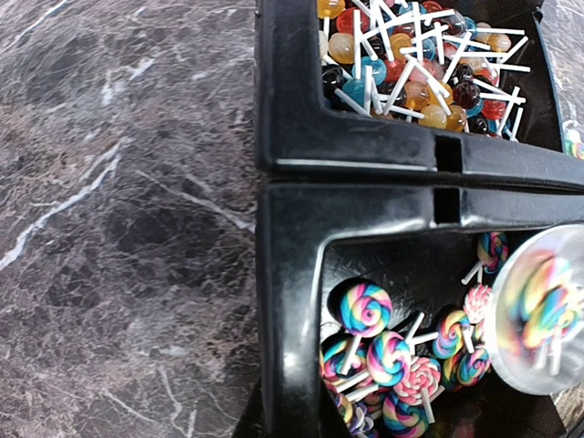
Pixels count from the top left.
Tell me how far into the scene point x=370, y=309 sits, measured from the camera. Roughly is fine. Close to 13 cm.
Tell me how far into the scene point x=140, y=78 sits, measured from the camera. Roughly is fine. Close to 18 cm.
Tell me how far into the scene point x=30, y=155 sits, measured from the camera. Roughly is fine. Close to 16 cm.
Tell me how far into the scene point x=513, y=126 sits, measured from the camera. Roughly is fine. Close to 14 cm.
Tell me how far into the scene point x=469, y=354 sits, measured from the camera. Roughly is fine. Close to 14 cm.
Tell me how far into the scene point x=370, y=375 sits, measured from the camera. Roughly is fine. Close to 12 cm.
